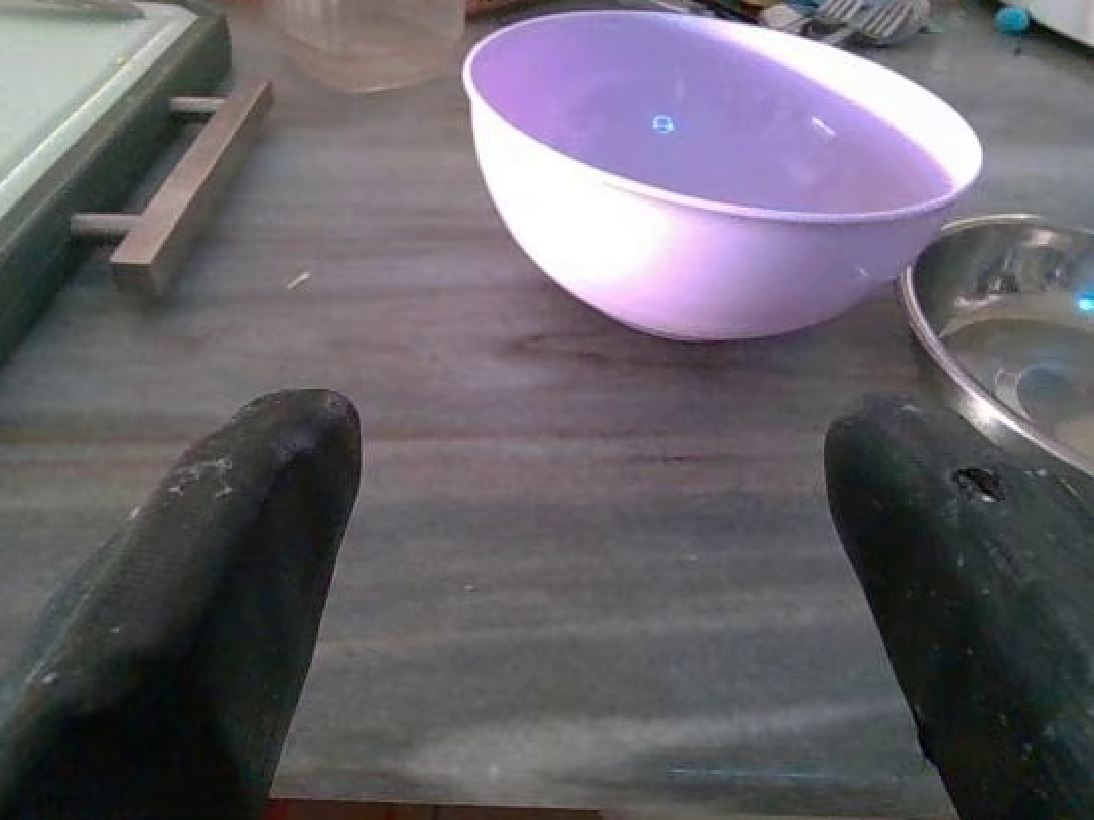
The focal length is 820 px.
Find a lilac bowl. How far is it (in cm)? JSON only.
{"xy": [714, 178], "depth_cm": 27.2}
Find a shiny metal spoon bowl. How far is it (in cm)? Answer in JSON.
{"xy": [1046, 323], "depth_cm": 24.6}
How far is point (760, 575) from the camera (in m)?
0.179
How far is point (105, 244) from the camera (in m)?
0.235
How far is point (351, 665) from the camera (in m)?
0.154
